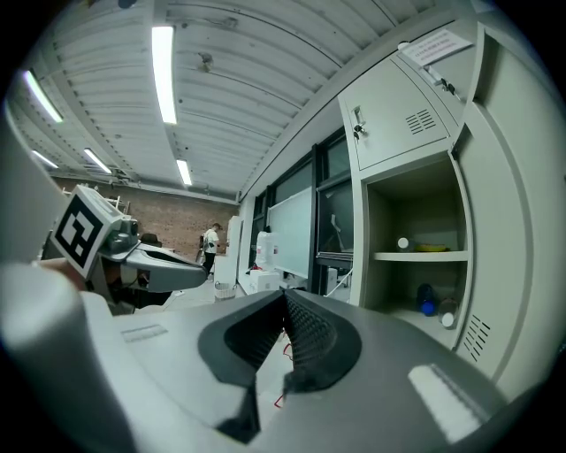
How much distance separates the camera from the surface at (298,147) in cm? Number only.

185

Which is nearer to us in this shot, the surface at (199,168) or the surface at (186,148)?

surface at (186,148)

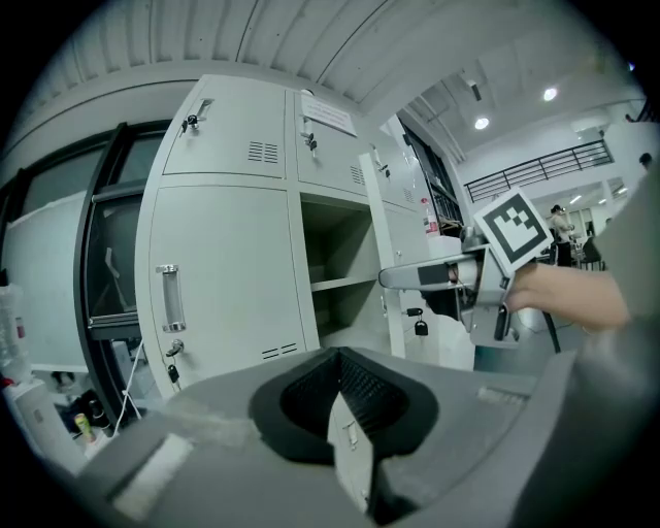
How much distance separates the camera from the surface at (284,210) in cm? Number only.

30

Which is nearer to us in this shot, the surface at (388,211) or the surface at (450,233)?

surface at (388,211)

